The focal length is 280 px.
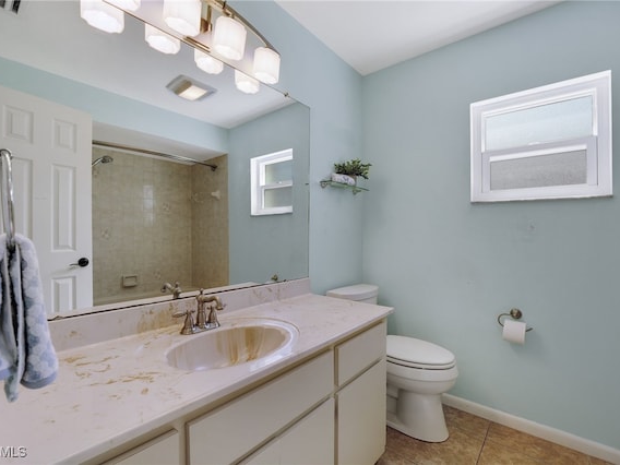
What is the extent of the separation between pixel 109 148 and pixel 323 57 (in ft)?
4.96

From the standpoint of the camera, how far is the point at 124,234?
1.05m

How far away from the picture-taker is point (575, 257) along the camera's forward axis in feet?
5.12

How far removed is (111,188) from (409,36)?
1.96 meters

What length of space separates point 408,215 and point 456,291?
1.97 feet

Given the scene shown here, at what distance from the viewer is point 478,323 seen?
72.0 inches

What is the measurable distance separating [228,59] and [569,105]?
186 cm

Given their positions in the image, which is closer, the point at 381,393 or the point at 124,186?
the point at 124,186

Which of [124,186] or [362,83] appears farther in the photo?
[362,83]

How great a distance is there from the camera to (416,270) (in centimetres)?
205

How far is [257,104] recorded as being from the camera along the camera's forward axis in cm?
151

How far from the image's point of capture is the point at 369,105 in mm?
2284

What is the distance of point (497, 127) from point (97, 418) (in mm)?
2310

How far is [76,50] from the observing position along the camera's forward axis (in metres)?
0.93

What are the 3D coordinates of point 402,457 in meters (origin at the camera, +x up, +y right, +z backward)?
(-1.17, 0.47, -1.49)

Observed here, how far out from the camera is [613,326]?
148 centimetres

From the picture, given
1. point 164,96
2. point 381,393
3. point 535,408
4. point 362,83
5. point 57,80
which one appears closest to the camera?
point 57,80

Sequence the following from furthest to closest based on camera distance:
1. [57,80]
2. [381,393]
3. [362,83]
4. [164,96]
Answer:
1. [362,83]
2. [381,393]
3. [164,96]
4. [57,80]

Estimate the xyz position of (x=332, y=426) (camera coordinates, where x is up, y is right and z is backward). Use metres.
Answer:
(-0.73, 0.08, -1.07)

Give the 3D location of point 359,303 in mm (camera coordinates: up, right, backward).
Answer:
(-381, 261, -1523)

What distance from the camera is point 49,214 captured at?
0.88 m

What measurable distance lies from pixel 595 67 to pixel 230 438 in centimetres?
230

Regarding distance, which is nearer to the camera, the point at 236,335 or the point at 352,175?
the point at 236,335
